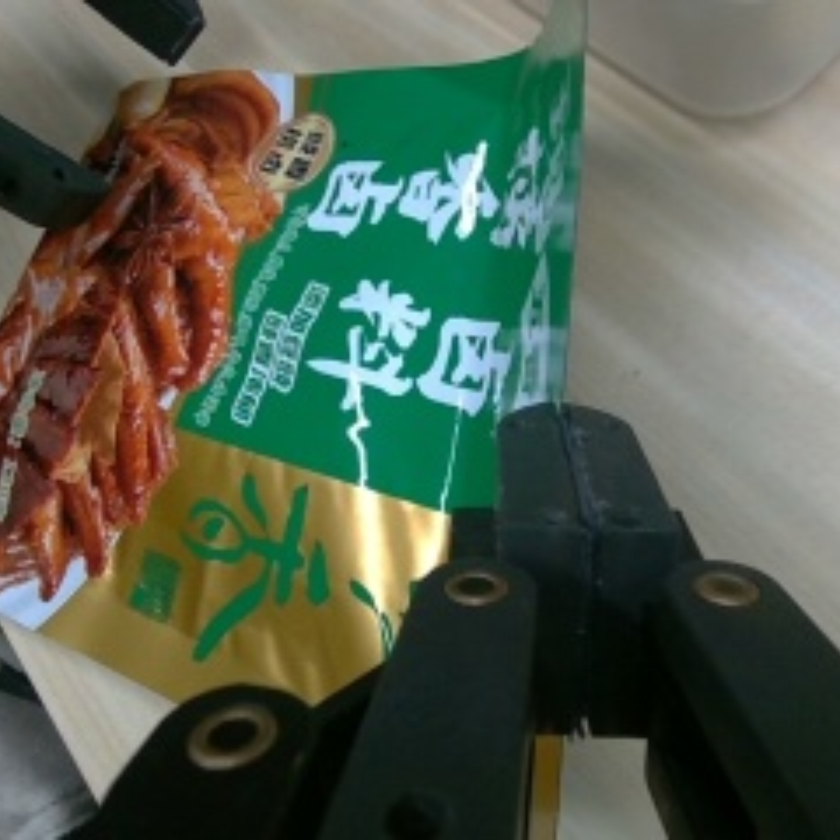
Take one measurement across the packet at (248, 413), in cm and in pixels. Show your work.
True size ≈ 18.2 cm
Opposite edges: (112, 668), (435, 66)
Apparent size = √((435 − 112)² + (668 − 66)²) = 683 px
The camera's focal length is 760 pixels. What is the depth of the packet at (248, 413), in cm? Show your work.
Depth = focal length × true size / apparent size = 760 × 18.2 / 683 = 20.3 cm
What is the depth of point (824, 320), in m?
0.17
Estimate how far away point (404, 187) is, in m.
0.20
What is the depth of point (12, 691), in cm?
23.0
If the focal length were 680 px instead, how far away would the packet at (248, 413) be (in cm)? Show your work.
Depth = focal length × true size / apparent size = 680 × 18.2 / 683 = 18.1 cm
